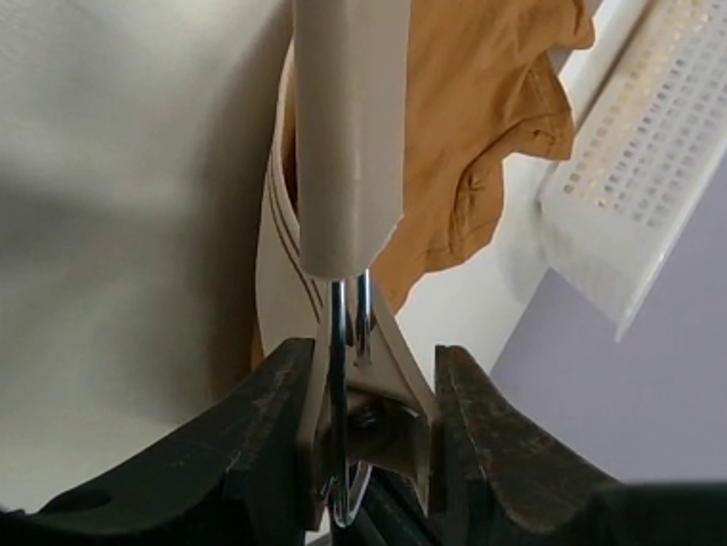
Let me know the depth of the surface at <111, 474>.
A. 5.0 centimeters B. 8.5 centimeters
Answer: B
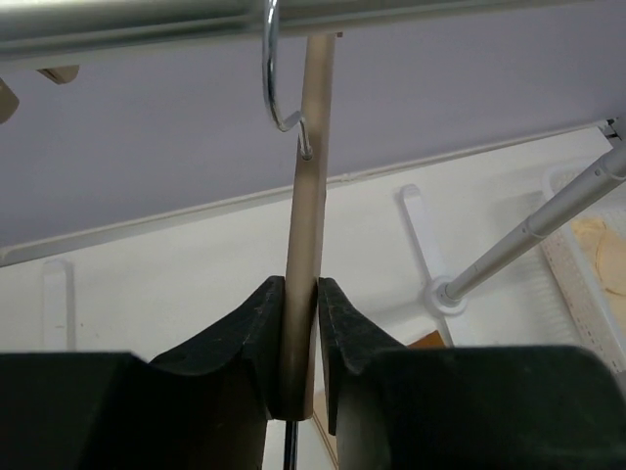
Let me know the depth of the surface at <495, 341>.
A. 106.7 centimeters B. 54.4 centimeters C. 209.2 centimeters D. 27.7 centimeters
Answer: B
